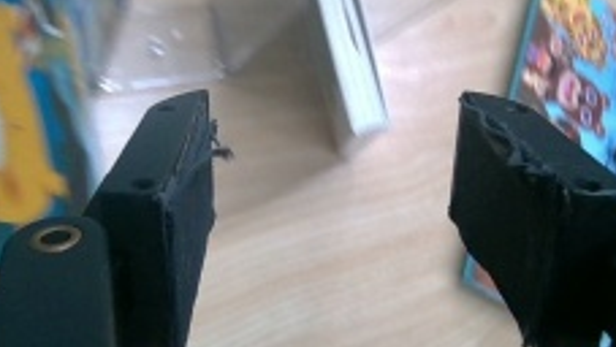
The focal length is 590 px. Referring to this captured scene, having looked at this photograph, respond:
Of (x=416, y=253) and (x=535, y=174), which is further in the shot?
(x=416, y=253)

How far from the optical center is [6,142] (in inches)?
7.90

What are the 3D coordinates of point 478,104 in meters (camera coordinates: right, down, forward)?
(0.028, -0.012, 0.098)

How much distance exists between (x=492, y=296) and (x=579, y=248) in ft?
1.11

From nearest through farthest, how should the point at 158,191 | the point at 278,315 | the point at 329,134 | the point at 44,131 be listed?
the point at 158,191 < the point at 44,131 < the point at 278,315 < the point at 329,134

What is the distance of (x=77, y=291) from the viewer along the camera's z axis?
0.199ft

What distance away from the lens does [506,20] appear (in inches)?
18.23

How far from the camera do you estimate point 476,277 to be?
15.25 inches

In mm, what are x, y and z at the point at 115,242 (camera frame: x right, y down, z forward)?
(-25, 9, 76)

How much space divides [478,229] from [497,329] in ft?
1.11

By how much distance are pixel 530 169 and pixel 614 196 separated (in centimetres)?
1.1

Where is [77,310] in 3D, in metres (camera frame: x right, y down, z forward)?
(-0.023, 0.014, 0.058)

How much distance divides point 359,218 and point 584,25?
254mm

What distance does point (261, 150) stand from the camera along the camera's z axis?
0.35m

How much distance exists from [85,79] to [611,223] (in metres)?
0.29

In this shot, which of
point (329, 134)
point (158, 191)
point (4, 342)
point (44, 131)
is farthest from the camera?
point (329, 134)

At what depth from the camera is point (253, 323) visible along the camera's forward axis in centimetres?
33.4

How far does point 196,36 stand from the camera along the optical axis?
0.35 meters

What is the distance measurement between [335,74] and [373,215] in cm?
15.1

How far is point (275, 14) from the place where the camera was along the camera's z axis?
0.28 metres

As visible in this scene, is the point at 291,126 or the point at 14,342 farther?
the point at 291,126

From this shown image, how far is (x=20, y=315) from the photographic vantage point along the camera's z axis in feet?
0.19
